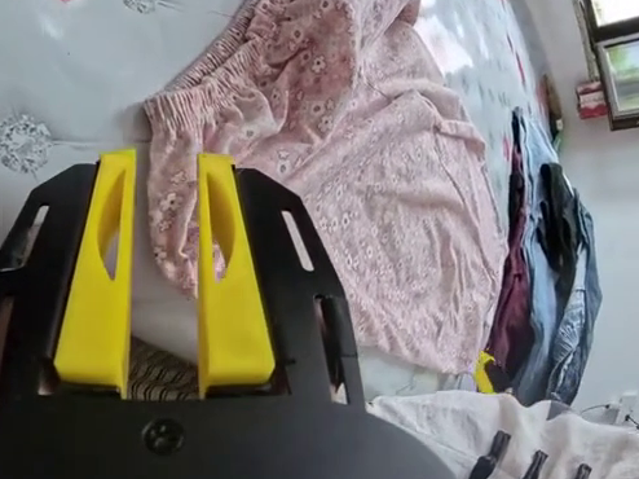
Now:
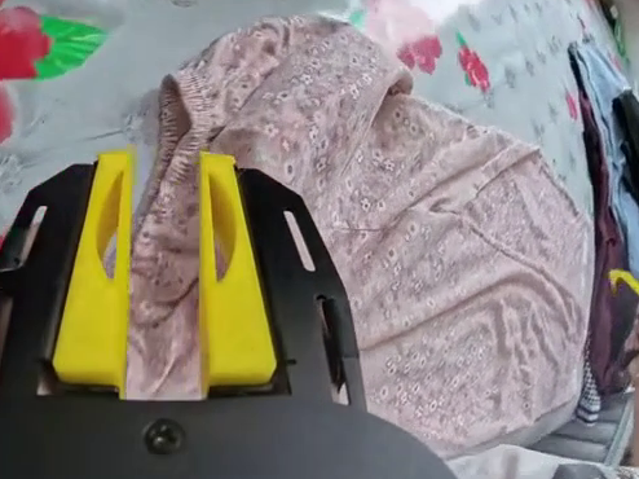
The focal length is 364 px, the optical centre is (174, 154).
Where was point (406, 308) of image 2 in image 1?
[379, 169]
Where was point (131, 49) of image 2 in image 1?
out of view
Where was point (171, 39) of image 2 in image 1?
out of view
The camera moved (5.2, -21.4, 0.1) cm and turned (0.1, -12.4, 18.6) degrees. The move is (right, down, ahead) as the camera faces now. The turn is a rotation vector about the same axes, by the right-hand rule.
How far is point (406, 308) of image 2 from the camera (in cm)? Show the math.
Match in image 1: (379, 169)
Lens distortion: too large to triangulate
Estimated depth ~ 29.2 cm
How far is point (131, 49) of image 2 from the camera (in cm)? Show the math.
Match in image 1: out of view, so can't triangulate
Estimated depth ~ 31.0 cm
